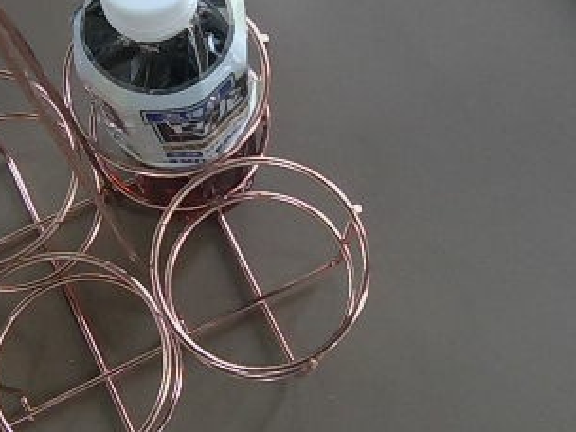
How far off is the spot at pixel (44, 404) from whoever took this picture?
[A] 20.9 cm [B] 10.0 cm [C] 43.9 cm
[C] 43.9 cm
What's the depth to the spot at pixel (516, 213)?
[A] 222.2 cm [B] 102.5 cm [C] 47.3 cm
[C] 47.3 cm
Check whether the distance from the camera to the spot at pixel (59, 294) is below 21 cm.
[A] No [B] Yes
[A] No
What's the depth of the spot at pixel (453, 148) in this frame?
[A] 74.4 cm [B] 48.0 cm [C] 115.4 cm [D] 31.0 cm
[B] 48.0 cm
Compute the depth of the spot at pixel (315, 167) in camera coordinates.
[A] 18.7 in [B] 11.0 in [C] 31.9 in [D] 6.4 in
[A] 18.7 in
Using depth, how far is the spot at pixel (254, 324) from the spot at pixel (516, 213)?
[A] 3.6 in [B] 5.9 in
[B] 5.9 in
